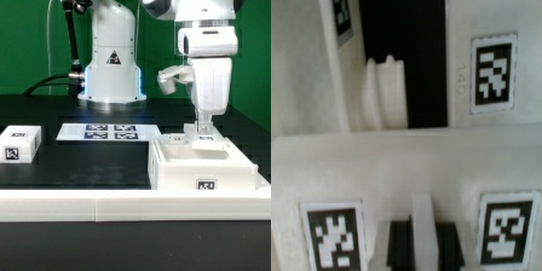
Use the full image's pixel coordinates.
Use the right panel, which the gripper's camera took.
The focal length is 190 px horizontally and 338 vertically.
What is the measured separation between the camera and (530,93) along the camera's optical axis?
0.113 m

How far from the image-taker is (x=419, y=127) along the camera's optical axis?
5.16 inches

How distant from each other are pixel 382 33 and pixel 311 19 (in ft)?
0.138

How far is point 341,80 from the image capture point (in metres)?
0.077

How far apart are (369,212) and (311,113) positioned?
75 mm

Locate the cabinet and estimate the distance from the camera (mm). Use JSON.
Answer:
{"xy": [392, 170], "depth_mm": 72}

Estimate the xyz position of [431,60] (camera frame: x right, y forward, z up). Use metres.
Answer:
(0.015, 0.121, 0.026)

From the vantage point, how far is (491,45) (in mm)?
107

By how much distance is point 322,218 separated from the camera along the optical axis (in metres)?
0.076

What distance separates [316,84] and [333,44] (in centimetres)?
5.8

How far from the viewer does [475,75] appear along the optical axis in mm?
110

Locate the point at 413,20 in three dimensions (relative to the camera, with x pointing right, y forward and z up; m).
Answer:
(0.003, 0.116, 0.038)

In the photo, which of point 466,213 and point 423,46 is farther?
point 423,46

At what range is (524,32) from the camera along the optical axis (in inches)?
4.14

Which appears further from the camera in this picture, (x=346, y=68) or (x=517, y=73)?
(x=517, y=73)

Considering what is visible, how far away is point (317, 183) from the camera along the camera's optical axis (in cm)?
7.3

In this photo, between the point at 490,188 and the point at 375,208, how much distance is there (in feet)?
0.147

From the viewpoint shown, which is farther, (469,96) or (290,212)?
(469,96)
